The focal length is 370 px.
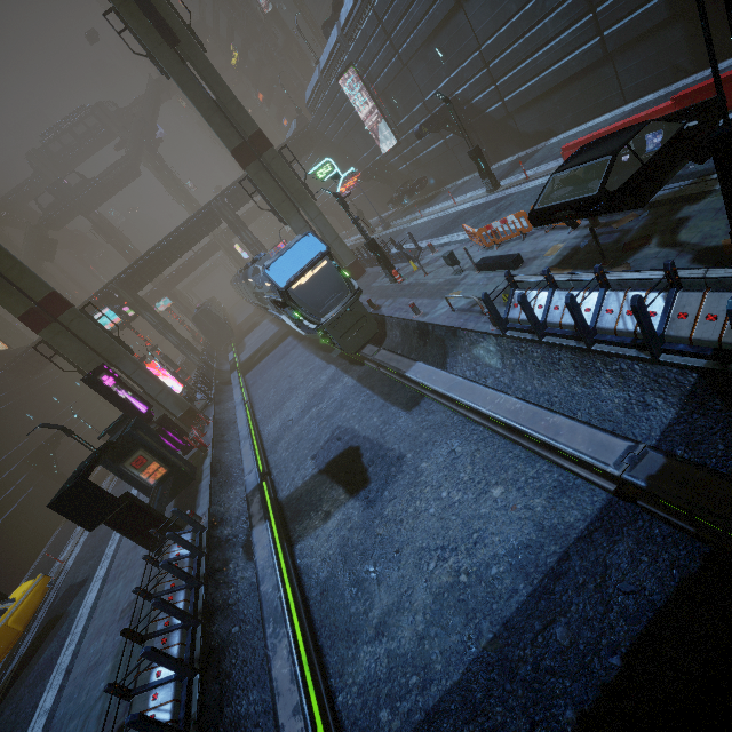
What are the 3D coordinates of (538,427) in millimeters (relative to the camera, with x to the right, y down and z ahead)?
(3347, 1190, 7117)

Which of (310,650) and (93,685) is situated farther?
(93,685)

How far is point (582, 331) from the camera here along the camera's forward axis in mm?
7031

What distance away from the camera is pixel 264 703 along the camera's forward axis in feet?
22.9

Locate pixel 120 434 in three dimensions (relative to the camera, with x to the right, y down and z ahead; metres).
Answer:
(-9.67, 2.68, 14.43)

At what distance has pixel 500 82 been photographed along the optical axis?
20.4 meters

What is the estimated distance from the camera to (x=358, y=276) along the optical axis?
80.1 ft

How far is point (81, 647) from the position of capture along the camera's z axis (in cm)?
1118

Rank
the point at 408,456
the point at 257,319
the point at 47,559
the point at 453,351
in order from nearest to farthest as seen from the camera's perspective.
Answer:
the point at 408,456, the point at 453,351, the point at 47,559, the point at 257,319

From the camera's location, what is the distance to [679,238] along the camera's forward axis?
800cm

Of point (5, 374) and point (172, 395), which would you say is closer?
point (172, 395)

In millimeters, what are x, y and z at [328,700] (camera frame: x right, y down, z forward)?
(-647, 5827, 6375)

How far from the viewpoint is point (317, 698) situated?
645 centimetres

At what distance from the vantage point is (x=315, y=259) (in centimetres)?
1428

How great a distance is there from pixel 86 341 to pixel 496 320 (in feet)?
69.2

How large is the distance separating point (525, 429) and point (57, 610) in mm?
19198

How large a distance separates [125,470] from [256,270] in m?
16.6

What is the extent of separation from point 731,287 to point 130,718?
1146 cm

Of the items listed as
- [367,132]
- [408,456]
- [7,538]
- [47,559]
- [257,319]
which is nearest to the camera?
[408,456]

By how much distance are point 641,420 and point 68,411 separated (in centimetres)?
4813

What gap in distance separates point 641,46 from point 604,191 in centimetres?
1403

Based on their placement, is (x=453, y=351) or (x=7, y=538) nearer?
(x=453, y=351)

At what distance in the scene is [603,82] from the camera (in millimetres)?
16969
